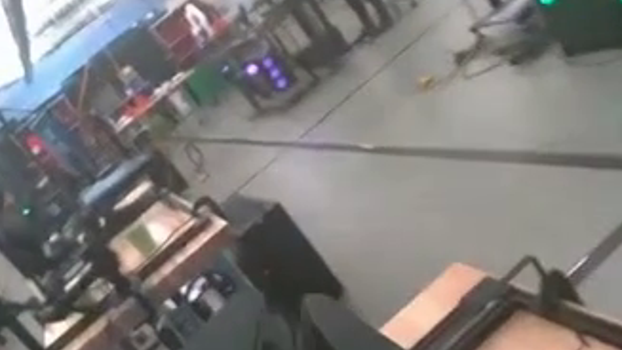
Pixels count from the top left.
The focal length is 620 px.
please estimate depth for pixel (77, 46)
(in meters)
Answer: approximately 4.58 meters
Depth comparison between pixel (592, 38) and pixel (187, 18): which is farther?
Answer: pixel (187, 18)
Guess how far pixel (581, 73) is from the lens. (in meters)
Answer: approximately 3.23 meters
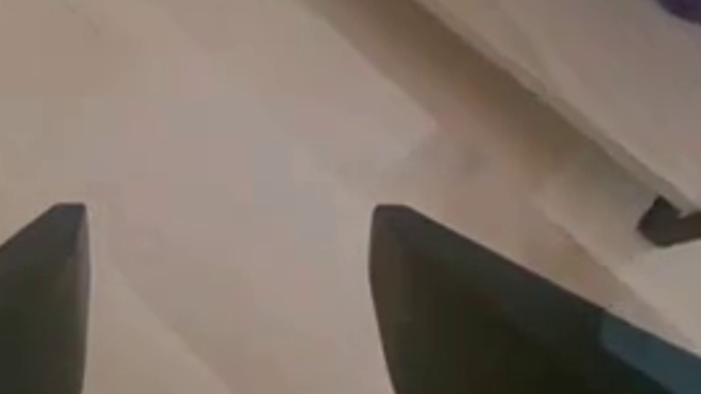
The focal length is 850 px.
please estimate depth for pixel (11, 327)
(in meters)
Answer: approximately 0.07 meters
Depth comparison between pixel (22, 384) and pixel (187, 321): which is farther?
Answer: pixel (187, 321)
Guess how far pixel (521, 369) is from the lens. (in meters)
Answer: approximately 0.08 meters
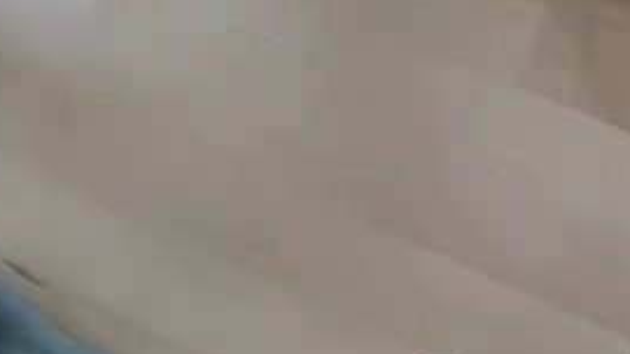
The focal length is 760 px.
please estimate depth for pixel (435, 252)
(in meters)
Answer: approximately 0.37 meters
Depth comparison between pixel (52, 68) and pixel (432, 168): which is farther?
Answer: pixel (52, 68)
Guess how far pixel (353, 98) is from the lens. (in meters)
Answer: approximately 0.40 meters
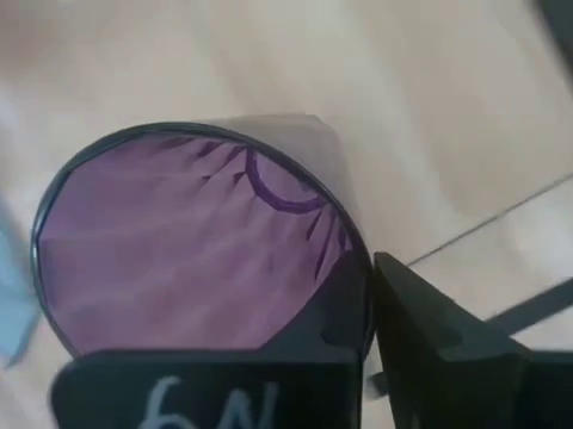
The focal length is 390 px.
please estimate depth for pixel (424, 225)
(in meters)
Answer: approximately 0.28 meters
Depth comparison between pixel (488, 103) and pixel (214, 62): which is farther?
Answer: pixel (214, 62)
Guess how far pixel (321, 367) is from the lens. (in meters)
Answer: approximately 0.04 meters
